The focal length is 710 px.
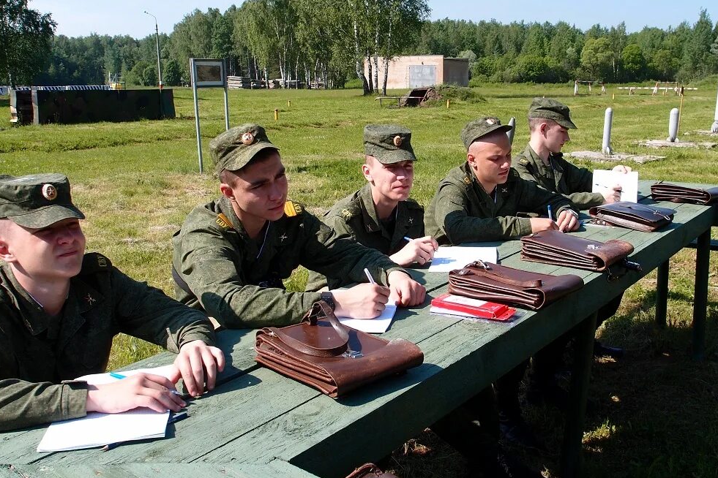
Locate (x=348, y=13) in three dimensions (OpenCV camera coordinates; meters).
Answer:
(-0.60, -13.50, 42.42)

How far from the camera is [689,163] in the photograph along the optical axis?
481 inches

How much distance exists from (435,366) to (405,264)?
113 centimetres

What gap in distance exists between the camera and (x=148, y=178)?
10888mm

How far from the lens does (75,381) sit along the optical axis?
1740 mm

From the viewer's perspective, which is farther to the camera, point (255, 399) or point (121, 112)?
point (121, 112)

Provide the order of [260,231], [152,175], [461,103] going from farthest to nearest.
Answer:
[461,103] → [152,175] → [260,231]

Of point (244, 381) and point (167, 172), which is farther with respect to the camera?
point (167, 172)

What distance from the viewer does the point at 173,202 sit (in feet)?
30.0

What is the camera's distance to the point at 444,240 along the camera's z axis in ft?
12.1

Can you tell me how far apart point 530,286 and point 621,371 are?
93.8 inches

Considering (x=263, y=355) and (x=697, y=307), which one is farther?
(x=697, y=307)

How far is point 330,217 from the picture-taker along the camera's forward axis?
11.4 ft

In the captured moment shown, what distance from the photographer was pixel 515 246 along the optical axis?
11.0 feet

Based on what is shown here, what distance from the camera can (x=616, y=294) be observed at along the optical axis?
3.05 meters

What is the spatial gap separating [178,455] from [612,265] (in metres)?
2.01

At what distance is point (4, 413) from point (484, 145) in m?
2.65

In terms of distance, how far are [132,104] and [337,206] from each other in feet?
69.9

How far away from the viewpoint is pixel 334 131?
20.1 metres

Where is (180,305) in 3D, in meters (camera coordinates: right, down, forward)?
(-0.55, 0.21, 2.23)

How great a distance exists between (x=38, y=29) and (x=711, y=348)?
49.6m

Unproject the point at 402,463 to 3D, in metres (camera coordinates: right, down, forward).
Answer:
(0.21, 1.05, 3.31)

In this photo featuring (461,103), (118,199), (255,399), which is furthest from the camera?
(461,103)
